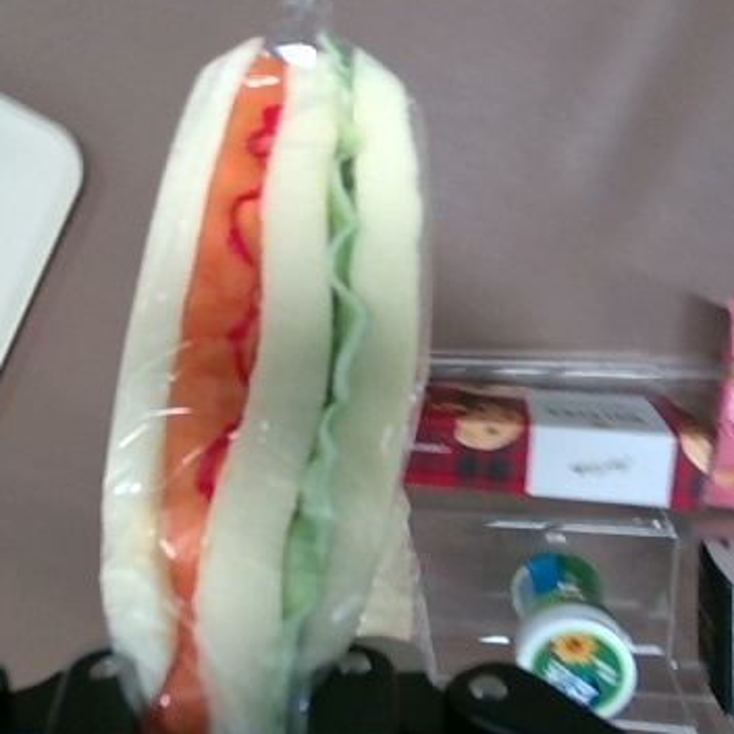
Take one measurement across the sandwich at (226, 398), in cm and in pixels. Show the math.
Actual span ≈ 4.8 cm
Edges: (118, 388), (416, 417)
Span in pixels = √((416 - 118)² + (417 - 388)²) = 299 px
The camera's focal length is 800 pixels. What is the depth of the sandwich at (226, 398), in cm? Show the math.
Depth = focal length × actual span / span in pixels = 800 × 4.8 / 299 = 12.8 cm
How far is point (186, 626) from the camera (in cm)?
10.8
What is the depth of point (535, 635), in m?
0.384
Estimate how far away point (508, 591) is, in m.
0.532
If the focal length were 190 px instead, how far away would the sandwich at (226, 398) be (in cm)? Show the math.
Depth = focal length × actual span / span in pixels = 190 × 4.8 / 299 = 3.1 cm
